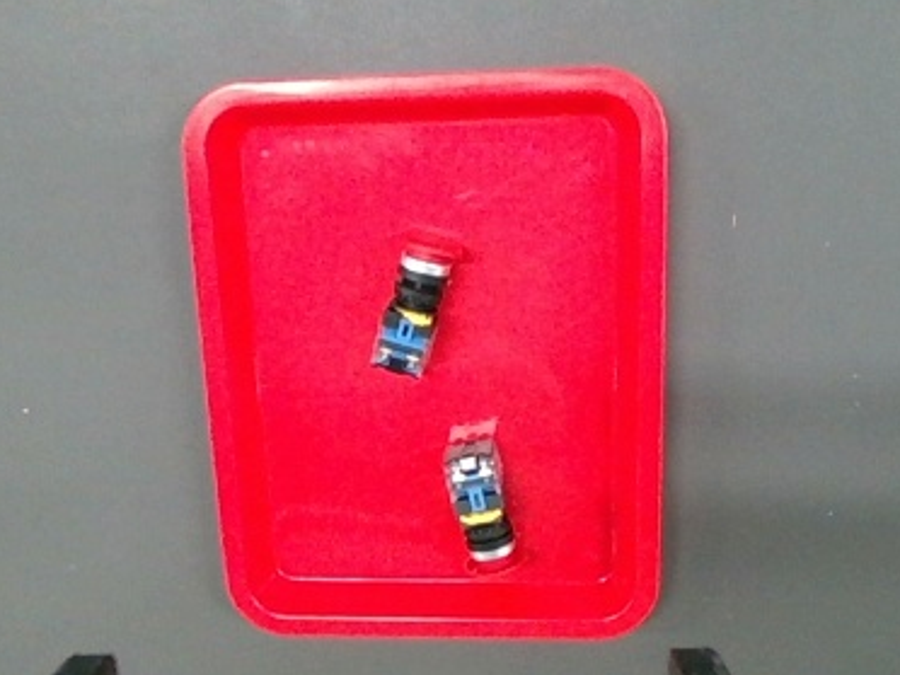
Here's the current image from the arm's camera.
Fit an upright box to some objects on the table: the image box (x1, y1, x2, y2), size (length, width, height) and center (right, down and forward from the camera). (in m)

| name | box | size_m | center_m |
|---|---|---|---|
| red plastic tray | [184, 68, 665, 639] | [0.332, 0.267, 0.026] | [-0.011, 0.019, 0.555] |

